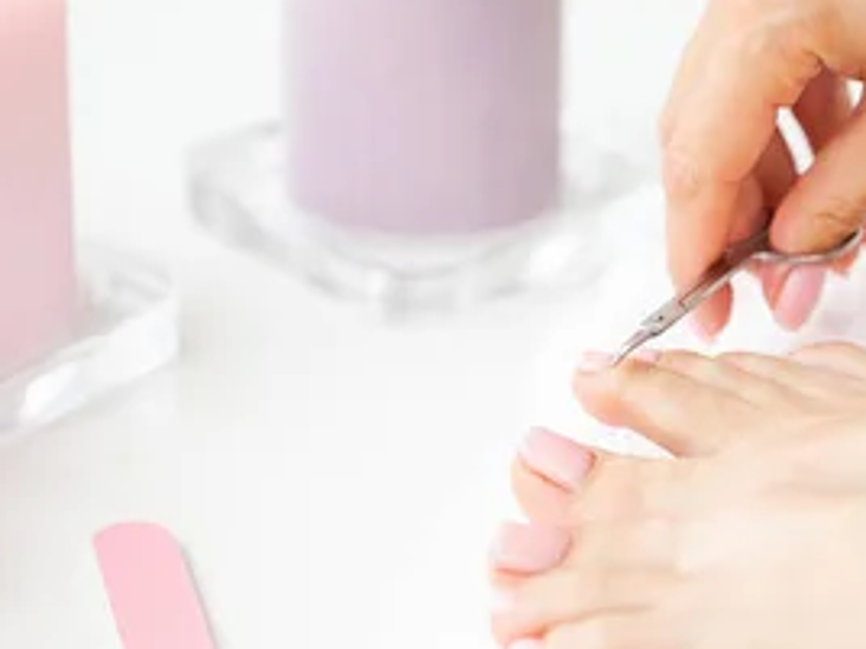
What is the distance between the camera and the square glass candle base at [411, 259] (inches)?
46.6 in
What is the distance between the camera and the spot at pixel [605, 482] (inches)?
42.1 in
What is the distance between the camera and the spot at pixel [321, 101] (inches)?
46.8 in
